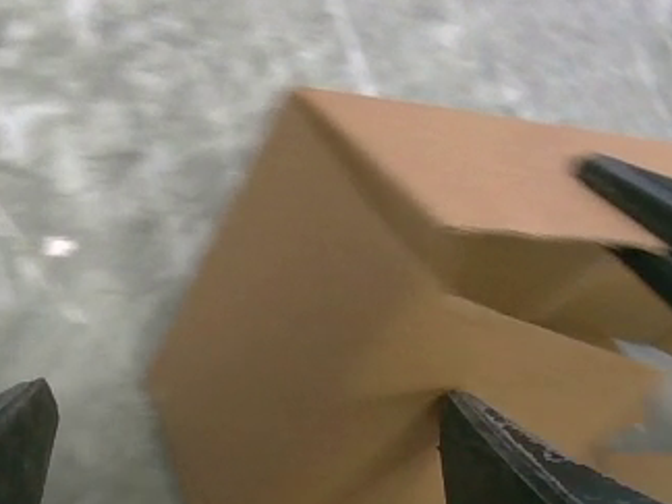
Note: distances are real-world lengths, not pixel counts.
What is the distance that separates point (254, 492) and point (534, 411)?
0.062 meters

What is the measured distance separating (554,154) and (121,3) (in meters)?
0.143

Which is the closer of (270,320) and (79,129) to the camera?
(270,320)

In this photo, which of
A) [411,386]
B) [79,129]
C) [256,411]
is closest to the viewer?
[411,386]

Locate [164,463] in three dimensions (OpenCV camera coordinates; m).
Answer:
(-0.044, 0.054, 0.201)

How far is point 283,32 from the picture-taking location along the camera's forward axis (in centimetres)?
29.5

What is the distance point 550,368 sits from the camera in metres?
0.162

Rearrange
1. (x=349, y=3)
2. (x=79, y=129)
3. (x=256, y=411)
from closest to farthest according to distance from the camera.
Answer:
(x=256, y=411)
(x=79, y=129)
(x=349, y=3)

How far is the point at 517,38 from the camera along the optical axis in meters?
0.398

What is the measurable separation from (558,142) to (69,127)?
129 mm

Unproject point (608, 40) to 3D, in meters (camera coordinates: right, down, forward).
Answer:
(0.146, -0.113, 0.458)

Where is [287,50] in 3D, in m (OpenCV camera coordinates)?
(-0.018, -0.071, 0.292)

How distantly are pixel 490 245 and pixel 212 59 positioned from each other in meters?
0.155

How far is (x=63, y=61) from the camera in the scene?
0.230 meters

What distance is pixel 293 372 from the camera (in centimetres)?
15.8

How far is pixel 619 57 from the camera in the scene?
0.458 m

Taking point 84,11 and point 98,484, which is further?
point 84,11

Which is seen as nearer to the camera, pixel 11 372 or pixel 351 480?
pixel 351 480

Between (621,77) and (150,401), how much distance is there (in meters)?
0.342

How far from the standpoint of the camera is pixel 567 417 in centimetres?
18.3

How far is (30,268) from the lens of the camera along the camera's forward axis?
199mm

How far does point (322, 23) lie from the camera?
0.310 meters
